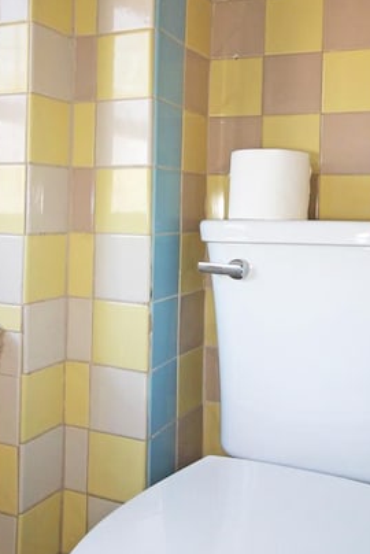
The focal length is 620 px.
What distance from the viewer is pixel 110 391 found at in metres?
1.15

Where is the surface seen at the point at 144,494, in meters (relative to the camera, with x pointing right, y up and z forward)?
(-0.06, -0.31, 0.91)

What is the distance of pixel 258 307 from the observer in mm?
1063

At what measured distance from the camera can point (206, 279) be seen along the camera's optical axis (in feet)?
4.29

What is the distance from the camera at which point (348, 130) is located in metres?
1.17

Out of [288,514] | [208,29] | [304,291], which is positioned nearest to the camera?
[288,514]

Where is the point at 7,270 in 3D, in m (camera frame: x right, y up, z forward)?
(-0.31, 0.01, 1.09)

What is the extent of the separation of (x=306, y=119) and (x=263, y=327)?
1.42 feet

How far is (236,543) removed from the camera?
782 millimetres

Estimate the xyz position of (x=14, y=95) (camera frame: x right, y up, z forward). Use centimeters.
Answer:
(-29, 32, 106)

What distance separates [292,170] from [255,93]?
23 cm

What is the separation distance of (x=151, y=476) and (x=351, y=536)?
0.45 metres

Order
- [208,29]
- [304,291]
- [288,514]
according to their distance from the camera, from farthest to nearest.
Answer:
[208,29]
[304,291]
[288,514]

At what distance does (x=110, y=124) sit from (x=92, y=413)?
21.0 inches

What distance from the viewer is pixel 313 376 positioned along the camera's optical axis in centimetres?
104

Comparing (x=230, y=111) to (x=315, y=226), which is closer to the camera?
(x=315, y=226)

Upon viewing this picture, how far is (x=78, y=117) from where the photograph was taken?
45.2 inches

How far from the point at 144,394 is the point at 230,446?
18 cm

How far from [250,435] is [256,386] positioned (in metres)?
0.09

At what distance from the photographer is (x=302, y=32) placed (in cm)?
119

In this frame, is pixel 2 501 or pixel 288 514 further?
pixel 2 501

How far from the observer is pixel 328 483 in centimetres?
94
